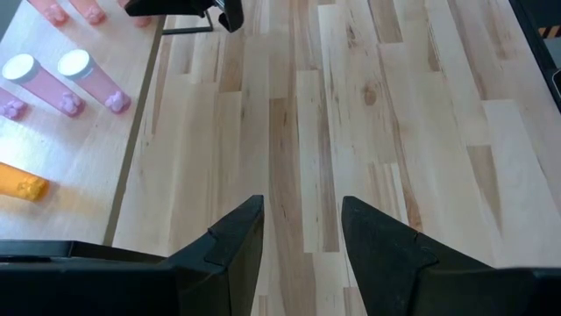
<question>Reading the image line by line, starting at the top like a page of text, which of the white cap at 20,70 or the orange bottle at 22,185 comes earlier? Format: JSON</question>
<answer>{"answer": "the white cap"}</answer>
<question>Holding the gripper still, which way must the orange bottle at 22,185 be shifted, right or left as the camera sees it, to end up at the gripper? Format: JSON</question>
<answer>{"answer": "right"}</answer>
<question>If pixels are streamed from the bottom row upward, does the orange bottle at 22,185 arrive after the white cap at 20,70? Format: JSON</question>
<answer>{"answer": "no"}</answer>
